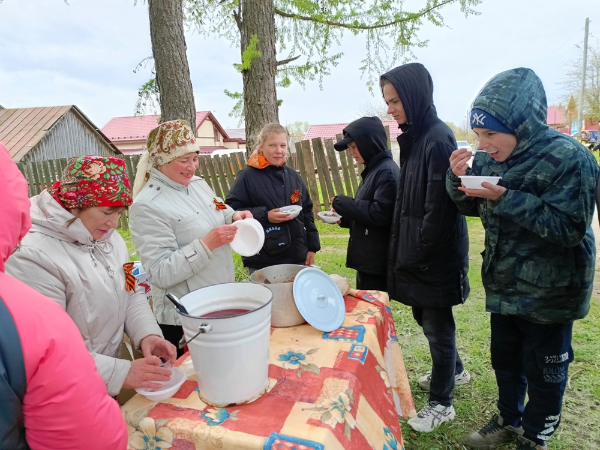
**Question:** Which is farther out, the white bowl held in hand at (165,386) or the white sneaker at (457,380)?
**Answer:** The white sneaker

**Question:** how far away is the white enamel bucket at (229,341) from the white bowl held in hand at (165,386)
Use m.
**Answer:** 0.27 meters

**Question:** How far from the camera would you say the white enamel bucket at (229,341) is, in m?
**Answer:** 1.00 meters

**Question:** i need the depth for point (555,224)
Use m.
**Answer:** 1.39 meters

